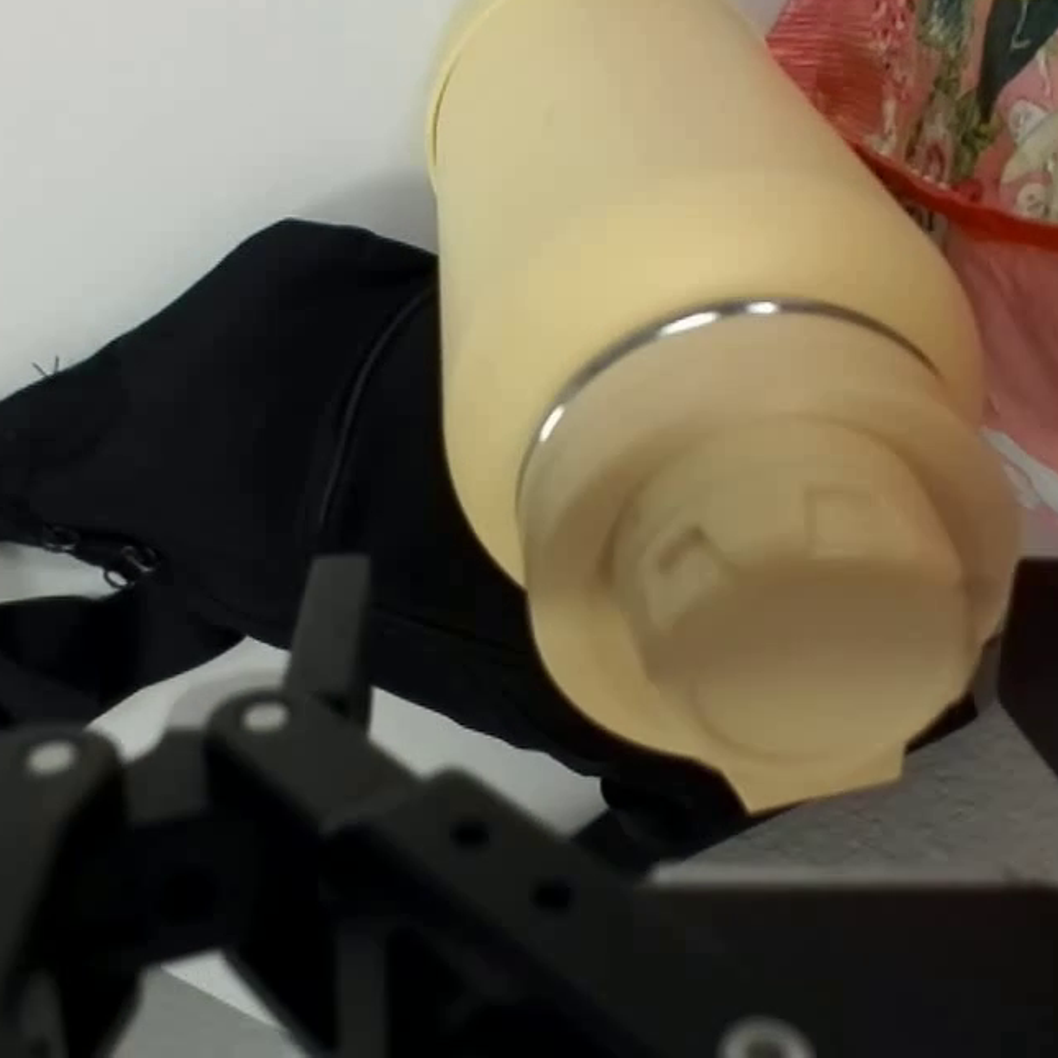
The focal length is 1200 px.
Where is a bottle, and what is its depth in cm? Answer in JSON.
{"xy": [730, 478], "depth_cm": 14.6}
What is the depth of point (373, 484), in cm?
34.1
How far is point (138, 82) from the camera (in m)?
0.349
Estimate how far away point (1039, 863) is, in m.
0.446
